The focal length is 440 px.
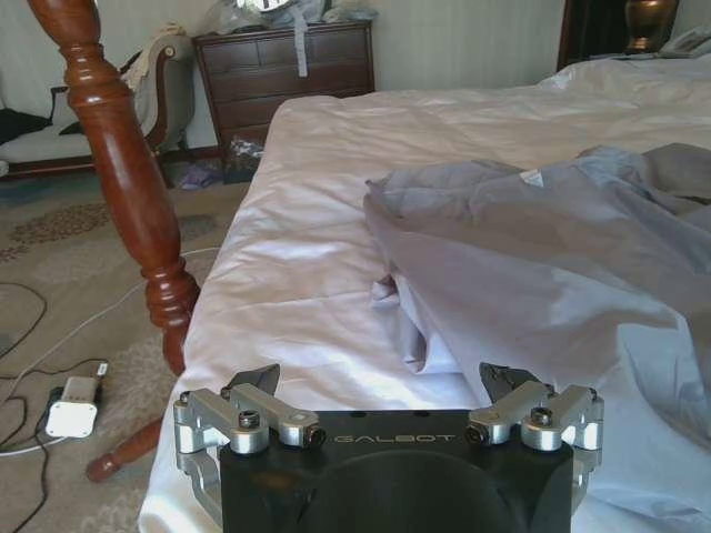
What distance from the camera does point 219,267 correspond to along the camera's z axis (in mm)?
596

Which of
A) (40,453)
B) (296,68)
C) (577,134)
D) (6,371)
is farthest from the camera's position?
(296,68)

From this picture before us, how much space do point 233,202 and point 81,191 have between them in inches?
51.99

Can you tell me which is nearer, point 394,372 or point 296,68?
point 394,372

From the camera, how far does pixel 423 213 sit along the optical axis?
2.106 ft

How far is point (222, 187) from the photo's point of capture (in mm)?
2897

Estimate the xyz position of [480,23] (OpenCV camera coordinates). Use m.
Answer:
(0.958, -1.937, 3.388)

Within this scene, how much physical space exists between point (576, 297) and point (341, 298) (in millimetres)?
232

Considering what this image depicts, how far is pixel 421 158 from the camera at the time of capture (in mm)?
896

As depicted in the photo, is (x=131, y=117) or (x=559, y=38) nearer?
(x=131, y=117)

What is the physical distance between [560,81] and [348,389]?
71.48 inches

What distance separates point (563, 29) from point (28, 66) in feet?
13.316

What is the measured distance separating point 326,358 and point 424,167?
430mm

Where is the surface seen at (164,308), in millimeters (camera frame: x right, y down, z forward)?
(-348, 65, 790)

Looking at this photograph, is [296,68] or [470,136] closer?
[470,136]

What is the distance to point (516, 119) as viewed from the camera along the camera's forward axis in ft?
3.904

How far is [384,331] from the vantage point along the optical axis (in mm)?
417

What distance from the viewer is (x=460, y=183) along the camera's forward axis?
67.2 cm

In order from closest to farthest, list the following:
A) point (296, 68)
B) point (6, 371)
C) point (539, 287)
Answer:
point (539, 287)
point (6, 371)
point (296, 68)

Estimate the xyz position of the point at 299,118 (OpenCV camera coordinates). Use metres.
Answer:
(-0.184, -0.489, 1.388)

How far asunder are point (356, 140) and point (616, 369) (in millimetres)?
929

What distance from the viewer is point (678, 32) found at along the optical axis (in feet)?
7.799

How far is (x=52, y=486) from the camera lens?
3.329 feet
